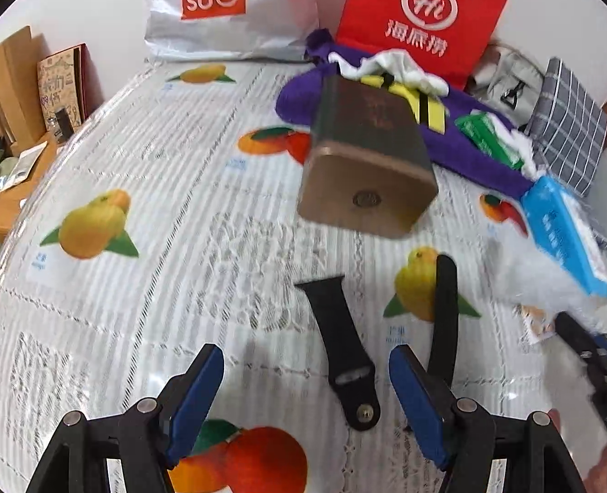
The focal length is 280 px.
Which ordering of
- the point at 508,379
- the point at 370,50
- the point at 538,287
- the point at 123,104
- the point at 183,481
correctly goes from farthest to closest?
the point at 370,50 > the point at 123,104 > the point at 538,287 > the point at 508,379 > the point at 183,481

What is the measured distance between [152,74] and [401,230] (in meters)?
0.372

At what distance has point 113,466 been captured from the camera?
8.8 cm

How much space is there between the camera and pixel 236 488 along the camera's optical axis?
99mm

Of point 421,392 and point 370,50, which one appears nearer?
point 421,392

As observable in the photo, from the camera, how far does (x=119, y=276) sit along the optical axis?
14.7cm

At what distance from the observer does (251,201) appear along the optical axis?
19.6cm

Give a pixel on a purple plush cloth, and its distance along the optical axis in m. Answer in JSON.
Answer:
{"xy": [471, 150], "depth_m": 0.245}

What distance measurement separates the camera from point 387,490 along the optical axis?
10.7 centimetres

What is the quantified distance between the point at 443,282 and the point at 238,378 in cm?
15.4

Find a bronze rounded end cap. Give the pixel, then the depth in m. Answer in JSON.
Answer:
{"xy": [366, 155], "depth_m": 0.149}

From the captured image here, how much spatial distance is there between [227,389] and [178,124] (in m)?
0.235

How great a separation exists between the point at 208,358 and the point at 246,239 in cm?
9.6

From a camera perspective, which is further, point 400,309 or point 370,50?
point 370,50

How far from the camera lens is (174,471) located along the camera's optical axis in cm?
9.7

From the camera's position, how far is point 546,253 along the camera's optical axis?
230 mm

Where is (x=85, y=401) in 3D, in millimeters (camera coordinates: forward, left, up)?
(102, 122, -81)

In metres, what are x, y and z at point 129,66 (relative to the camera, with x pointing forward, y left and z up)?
(0.447, 0.387, 0.420)

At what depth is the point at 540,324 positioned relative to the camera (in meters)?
0.188
